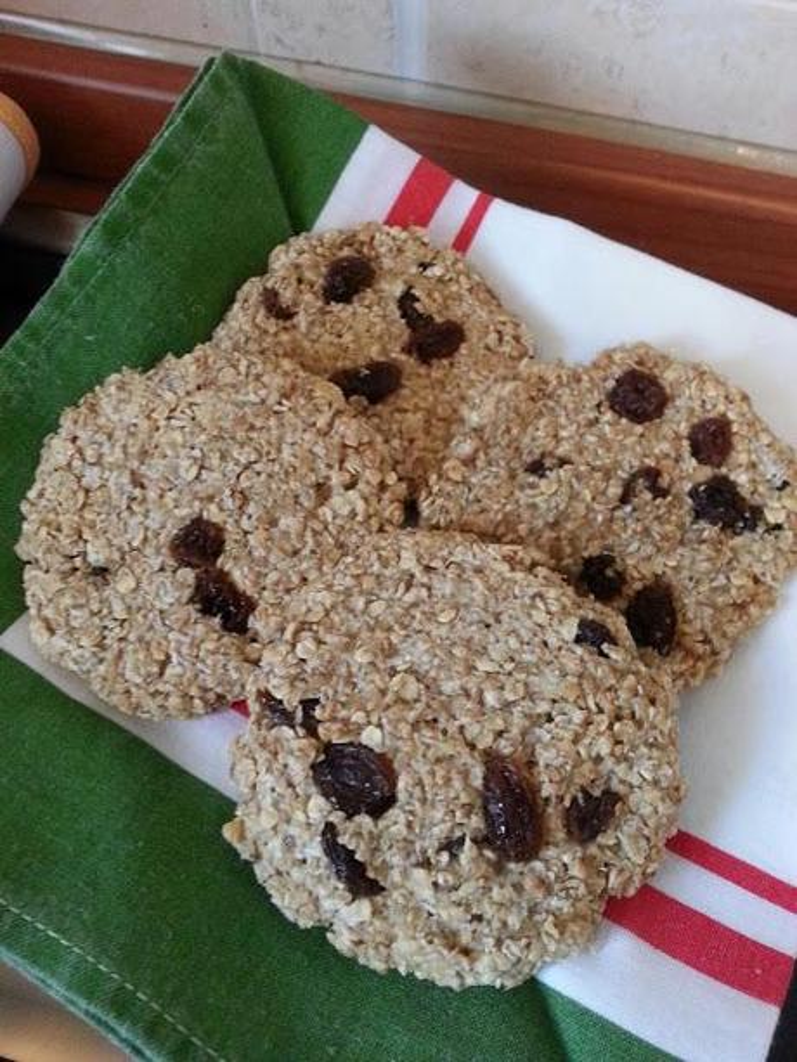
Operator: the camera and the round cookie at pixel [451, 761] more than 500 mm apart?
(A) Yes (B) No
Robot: (B)
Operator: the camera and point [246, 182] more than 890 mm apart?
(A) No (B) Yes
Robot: (A)
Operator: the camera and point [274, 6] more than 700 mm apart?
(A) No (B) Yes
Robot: (A)
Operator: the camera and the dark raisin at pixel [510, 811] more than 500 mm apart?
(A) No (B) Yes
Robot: (A)
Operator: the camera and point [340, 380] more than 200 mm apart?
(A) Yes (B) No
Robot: (A)
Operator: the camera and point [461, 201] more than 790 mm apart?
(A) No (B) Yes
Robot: (A)
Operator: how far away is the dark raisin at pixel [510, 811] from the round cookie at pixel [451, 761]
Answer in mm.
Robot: 13 mm
